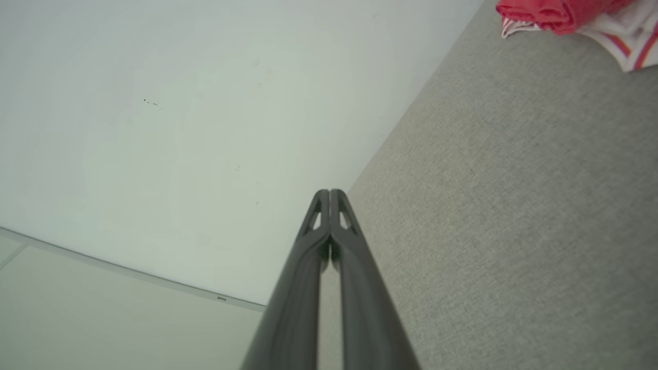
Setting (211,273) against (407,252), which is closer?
(407,252)

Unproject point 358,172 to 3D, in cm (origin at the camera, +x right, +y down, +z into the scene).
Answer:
(9.1, -2.5, 72.3)

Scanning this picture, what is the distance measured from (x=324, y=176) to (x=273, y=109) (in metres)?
0.233

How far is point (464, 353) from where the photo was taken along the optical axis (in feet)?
0.548

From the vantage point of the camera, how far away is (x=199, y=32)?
552 millimetres

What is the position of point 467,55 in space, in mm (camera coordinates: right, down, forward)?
(172, -154, 303)

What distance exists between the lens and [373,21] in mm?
519

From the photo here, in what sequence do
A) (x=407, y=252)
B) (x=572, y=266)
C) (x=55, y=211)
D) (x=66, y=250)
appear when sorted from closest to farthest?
(x=572, y=266) < (x=407, y=252) < (x=55, y=211) < (x=66, y=250)

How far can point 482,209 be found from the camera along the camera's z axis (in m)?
0.195

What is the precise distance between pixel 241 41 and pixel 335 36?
209 millimetres

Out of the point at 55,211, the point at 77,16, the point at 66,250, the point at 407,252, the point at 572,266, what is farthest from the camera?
the point at 66,250

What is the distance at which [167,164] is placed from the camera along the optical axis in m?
0.758

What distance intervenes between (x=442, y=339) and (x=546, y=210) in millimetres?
117

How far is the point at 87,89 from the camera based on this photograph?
0.641 meters

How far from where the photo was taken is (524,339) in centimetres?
13.9

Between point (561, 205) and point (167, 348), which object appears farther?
point (167, 348)

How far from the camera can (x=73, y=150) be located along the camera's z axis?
754 millimetres

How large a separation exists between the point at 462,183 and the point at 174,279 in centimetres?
125.8

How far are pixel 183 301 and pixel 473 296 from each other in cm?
123.7

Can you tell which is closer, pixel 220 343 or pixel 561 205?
pixel 561 205

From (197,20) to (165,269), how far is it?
0.978 m

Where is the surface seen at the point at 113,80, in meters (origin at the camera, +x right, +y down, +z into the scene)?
(-0.540, -0.255, 0.623)

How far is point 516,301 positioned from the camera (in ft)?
0.491
